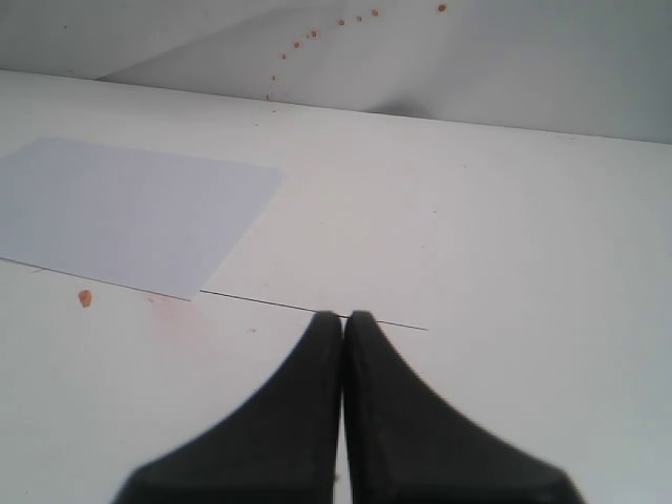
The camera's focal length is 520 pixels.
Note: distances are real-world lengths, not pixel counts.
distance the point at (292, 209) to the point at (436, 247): 5.5 in
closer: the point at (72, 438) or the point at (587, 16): The point at (72, 438)
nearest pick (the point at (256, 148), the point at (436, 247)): The point at (436, 247)
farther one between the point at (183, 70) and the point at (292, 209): The point at (183, 70)
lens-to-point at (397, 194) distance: 20.3 in
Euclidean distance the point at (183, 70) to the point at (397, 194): 15.2 in
